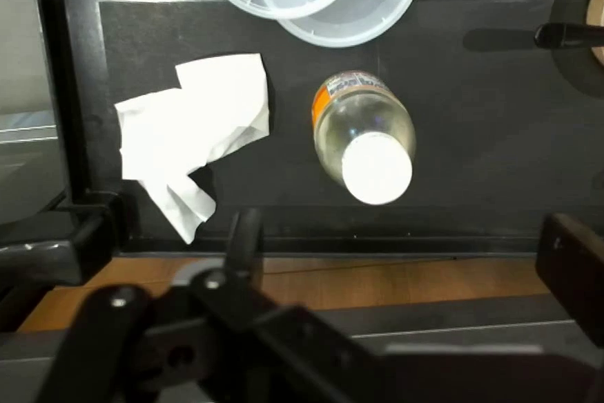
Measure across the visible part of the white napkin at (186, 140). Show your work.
True size ≈ 13.4 cm
Edge pixels: (142, 184), (263, 66)
Apparent size = √((263 - 142)² + (184 - 66)²) = 169 px
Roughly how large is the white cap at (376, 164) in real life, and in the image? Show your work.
True size ≈ 3.6 cm
Edge pixels: (376, 132), (376, 204)
Apparent size = 204 - 132 = 72 px
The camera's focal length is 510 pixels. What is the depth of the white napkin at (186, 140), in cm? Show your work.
Distance = focal length · true size / apparent size = 510 · 13.4 / 169 = 40.4 cm
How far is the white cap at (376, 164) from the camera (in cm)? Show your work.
Distance = focal length · true size / apparent size = 510 · 3.6 / 72 = 25.5 cm
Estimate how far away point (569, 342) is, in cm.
42.0
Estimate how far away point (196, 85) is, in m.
0.37
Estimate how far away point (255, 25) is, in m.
0.37
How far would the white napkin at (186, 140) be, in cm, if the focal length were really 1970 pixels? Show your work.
Distance = focal length · true size / apparent size = 1970 · 13.4 / 169 = 156.2 cm
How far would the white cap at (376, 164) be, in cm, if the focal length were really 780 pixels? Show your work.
Distance = focal length · true size / apparent size = 780 · 3.6 / 72 = 39.0 cm
